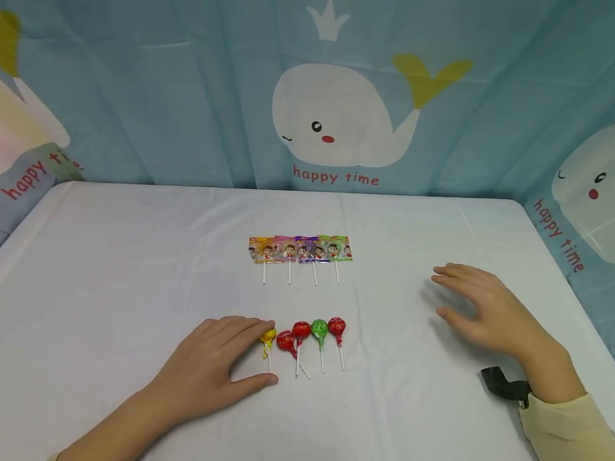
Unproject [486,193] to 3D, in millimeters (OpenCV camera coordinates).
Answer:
(440, -101, 688)

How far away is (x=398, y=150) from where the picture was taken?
54.6 centimetres

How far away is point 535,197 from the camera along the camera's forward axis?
1.991ft

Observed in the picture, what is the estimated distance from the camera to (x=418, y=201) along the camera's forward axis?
0.651m

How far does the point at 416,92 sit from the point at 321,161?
0.221 meters

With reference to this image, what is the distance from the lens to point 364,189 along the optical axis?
0.654 m

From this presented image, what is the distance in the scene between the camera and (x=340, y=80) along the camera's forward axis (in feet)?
1.474

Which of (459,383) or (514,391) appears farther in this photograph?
(459,383)

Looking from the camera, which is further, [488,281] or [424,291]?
[424,291]

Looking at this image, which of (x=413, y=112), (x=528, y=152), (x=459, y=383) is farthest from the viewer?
(x=528, y=152)

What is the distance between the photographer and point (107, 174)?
0.640 meters

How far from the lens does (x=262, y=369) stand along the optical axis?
1.390 feet

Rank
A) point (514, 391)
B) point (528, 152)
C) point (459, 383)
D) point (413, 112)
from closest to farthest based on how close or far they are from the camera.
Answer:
1. point (514, 391)
2. point (459, 383)
3. point (413, 112)
4. point (528, 152)

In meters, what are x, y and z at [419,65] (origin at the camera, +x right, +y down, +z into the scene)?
(0.160, -0.261, 0.408)

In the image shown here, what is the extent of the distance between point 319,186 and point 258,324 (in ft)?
1.142

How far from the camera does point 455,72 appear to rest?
41.9 centimetres

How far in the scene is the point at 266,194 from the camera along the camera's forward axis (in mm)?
651

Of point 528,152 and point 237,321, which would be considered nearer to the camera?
point 237,321

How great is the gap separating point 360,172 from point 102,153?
47.8 cm

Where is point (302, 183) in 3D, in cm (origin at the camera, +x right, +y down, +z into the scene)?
(-1.0, -11.2, 64.9)

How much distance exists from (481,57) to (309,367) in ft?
1.802

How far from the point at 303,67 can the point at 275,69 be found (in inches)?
1.70

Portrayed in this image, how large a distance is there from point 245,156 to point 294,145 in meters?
0.099
